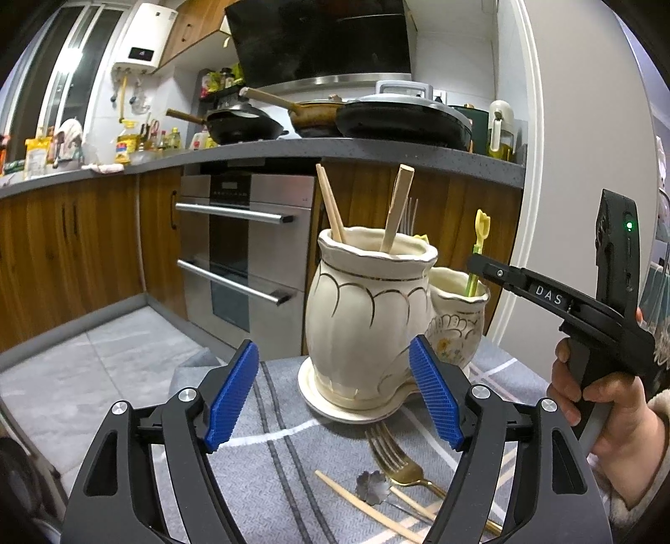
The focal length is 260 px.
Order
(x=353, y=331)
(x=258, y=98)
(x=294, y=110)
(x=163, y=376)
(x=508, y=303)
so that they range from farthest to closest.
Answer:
(x=163, y=376), (x=294, y=110), (x=258, y=98), (x=508, y=303), (x=353, y=331)

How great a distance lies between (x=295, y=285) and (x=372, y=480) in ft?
1.79

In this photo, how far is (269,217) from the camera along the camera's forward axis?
1.896 ft

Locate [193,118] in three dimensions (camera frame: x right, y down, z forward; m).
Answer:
(-0.578, -0.645, 0.788)

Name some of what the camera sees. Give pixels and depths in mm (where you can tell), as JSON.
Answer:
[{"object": "wooden utensil", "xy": [398, 209], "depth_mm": 124}, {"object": "large cream ceramic jar", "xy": [369, 317], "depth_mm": 153}, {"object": "gold fork", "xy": [391, 458], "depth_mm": 164}, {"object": "white saucer", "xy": [335, 408], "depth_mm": 192}, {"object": "grey striped tablecloth", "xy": [272, 468], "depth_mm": 146}, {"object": "loose chopstick", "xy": [364, 508]}]

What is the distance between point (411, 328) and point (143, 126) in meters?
1.89

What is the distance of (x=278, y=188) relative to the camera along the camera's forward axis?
605 mm

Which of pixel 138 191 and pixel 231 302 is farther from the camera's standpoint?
pixel 138 191

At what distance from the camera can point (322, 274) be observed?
0.573ft

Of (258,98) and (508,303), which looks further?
(258,98)

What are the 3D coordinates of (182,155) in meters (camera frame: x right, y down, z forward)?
(-0.532, -0.421, 0.710)

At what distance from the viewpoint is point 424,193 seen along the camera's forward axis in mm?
462

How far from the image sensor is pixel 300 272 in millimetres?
639

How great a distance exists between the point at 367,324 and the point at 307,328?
0.05 m

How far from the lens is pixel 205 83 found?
1.10 meters

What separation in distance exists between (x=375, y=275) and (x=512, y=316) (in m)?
0.33

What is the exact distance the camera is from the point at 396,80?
451 millimetres

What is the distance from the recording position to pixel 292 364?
0.847ft
